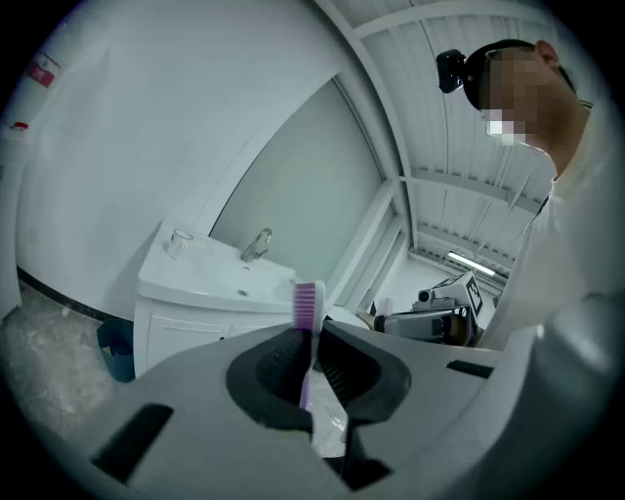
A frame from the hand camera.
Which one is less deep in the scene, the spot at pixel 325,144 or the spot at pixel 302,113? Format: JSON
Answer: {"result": "spot at pixel 302,113"}
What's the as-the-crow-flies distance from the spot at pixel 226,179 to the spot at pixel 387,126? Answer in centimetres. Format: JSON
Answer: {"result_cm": 191.0}
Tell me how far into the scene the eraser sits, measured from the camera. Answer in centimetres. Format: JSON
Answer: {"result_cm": null}
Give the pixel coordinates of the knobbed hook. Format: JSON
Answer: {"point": null}
